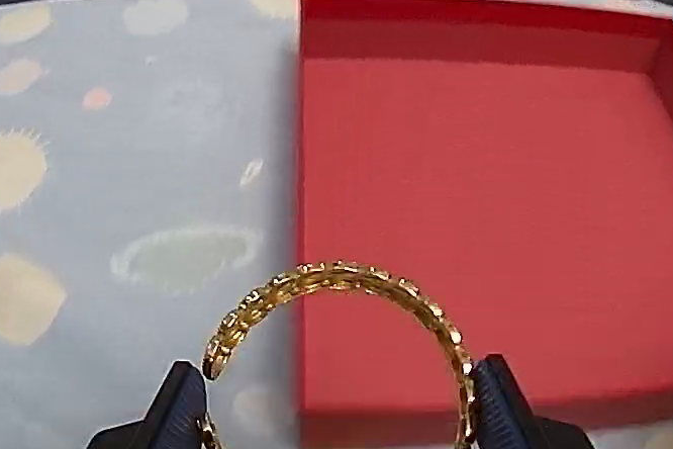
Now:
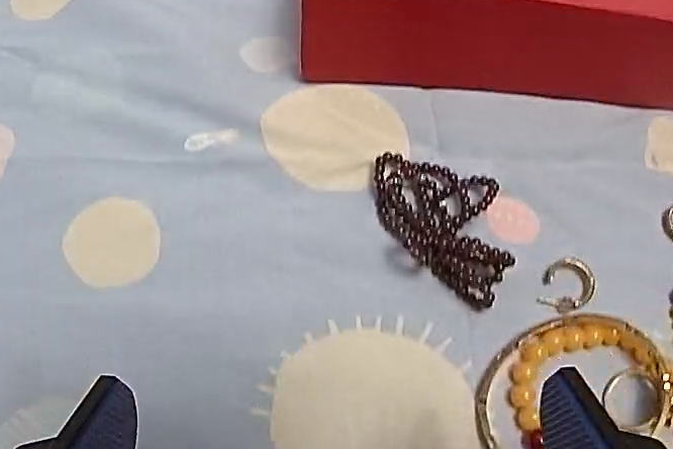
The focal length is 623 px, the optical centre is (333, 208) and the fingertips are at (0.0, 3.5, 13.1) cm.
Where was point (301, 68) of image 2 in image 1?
[299, 438]
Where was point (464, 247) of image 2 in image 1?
out of view
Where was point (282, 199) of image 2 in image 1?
out of view
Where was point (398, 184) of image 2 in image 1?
out of view
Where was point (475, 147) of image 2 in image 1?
out of view
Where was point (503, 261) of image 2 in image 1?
out of view
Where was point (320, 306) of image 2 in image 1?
out of view
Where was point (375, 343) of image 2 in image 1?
out of view
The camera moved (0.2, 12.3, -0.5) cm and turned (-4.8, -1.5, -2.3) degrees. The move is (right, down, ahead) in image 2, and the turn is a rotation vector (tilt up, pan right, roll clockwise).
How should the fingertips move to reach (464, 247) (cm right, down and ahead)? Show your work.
Same point in image 1: out of view, so can't triangulate
Depth by eye ≈ 19.4 cm
Right of the camera = (x − centre x) × depth ÷ focal length = (464 − 333) × 19.4 ÷ 623 = 4.1 cm
Down from the camera = (y − centre y) × depth ÷ focal length = (247 − 208) × 19.4 ÷ 623 = 1.2 cm
Offset = (right, down, depth) − fingertips = (4.1, 1.2, 19.4) − (0.0, 3.5, 13.1) = (4.1, -2.3, 6.3) cm
Is that point where the fingertips would close? no
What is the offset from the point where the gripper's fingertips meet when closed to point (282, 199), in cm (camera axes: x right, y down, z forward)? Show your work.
Same point in image 1: out of view, so can't triangulate
Depth by eye ≈ 21.3 cm
Right of the camera = (x − centre x) × depth ÷ focal length = (282 − 333) × 21.3 ÷ 623 = -1.7 cm
Down from the camera = (y − centre y) × depth ÷ focal length = (199 − 208) × 21.3 ÷ 623 = -0.3 cm
Offset = (right, down, depth) − fingertips = (-1.7, -0.3, 21.3) − (0.0, 3.5, 13.1) = (-1.7, -3.8, 8.2) cm
Is that point where the fingertips would close? no
